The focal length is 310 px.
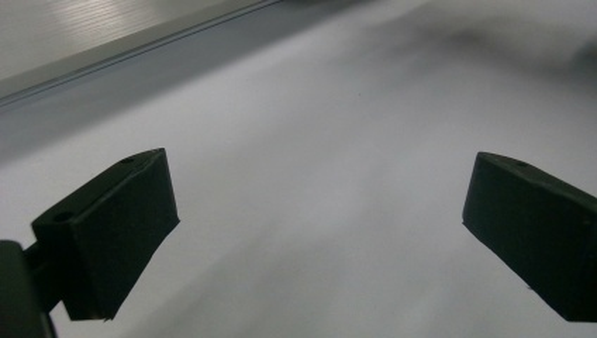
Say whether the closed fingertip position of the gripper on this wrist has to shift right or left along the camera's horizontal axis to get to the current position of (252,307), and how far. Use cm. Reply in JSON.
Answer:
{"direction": "left", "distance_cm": 2.8}

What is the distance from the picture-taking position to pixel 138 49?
0.20 metres

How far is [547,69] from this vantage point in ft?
0.73

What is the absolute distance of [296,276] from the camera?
127 millimetres

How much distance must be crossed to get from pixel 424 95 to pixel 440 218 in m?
0.09

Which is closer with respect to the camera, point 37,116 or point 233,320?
point 233,320

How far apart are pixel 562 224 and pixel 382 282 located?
0.07 m

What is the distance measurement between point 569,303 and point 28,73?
0.796 feet

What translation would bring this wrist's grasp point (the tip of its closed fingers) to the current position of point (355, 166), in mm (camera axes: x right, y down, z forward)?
(20, -3, 50)

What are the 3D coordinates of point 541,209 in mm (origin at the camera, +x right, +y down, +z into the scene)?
(56, 9, 70)

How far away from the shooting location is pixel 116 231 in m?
0.07

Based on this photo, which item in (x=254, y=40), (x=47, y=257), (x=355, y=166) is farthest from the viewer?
(x=254, y=40)

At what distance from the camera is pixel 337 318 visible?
118 millimetres

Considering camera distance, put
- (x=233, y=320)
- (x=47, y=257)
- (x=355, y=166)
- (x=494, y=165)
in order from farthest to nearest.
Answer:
(x=355, y=166)
(x=233, y=320)
(x=494, y=165)
(x=47, y=257)

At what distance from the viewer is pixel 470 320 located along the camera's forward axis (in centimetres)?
12.0

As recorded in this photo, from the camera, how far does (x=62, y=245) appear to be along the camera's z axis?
0.06 meters

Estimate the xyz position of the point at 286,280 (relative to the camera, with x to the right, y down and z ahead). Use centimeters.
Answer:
(-0.5, 4.6, 12.5)

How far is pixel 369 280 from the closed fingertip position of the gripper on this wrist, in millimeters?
51

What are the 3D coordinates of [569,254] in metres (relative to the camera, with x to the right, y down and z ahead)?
(0.057, 0.018, 0.064)

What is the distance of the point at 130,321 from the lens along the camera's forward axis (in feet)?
0.37

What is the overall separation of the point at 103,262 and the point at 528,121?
0.23 meters

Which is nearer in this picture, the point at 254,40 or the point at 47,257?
the point at 47,257

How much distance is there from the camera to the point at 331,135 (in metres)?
0.17

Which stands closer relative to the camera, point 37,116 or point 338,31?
point 37,116

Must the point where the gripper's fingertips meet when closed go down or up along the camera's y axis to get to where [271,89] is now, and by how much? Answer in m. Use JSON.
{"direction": "up", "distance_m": 0.052}

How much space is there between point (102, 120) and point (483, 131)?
8.66 inches

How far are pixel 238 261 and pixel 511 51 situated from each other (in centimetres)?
25.1
